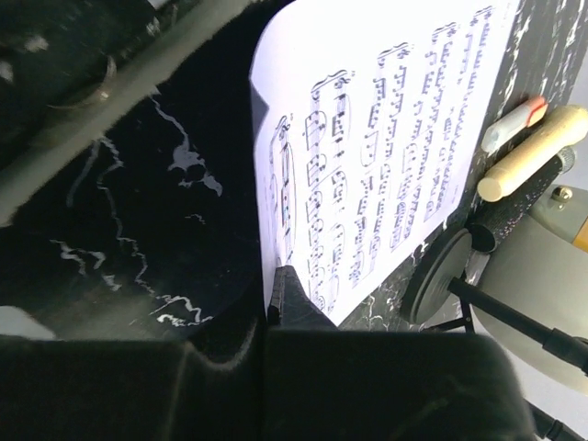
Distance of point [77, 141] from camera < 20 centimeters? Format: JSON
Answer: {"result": true}
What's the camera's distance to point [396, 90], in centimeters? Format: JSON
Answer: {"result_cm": 19.3}
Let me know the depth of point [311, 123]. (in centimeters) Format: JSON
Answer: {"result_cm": 15.5}
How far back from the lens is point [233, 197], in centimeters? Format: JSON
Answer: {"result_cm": 14.3}
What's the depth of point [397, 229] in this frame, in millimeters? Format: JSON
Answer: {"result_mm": 282}
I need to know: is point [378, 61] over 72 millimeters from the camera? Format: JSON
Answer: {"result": true}
